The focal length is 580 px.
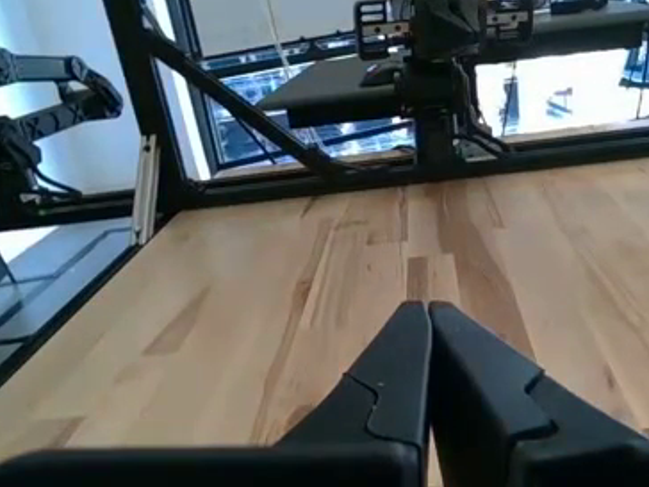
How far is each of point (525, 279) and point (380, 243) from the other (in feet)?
0.552

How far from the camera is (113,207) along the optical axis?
83.9 cm

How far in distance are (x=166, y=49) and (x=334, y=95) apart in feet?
1.484

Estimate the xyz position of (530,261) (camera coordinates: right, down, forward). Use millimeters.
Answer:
(184, 16, 503)

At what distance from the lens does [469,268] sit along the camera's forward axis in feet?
1.687

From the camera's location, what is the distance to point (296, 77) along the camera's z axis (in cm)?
141.8

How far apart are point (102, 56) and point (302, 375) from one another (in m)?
3.371

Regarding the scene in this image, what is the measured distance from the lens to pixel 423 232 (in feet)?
1.984

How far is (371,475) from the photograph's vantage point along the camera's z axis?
3.6 cm

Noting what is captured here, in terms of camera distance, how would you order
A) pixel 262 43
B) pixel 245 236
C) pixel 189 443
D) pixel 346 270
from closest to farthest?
pixel 189 443, pixel 346 270, pixel 245 236, pixel 262 43

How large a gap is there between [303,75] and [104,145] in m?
2.641

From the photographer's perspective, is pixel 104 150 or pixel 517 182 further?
pixel 104 150

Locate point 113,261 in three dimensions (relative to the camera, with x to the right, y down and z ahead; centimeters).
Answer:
(-23.6, 2.0, 67.9)

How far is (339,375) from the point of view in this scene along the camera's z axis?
0.404 metres

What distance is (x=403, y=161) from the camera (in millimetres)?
790

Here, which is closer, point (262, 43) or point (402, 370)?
point (402, 370)

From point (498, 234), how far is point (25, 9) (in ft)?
11.457

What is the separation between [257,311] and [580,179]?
42.0cm

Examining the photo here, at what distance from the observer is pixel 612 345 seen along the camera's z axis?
1.228 feet

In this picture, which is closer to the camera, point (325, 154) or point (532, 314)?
point (532, 314)

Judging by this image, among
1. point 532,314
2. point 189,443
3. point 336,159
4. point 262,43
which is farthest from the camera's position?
point 262,43

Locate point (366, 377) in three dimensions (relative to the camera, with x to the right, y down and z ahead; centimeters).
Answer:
(0.6, 1.7, 7.5)

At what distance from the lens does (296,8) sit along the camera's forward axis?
3.033m
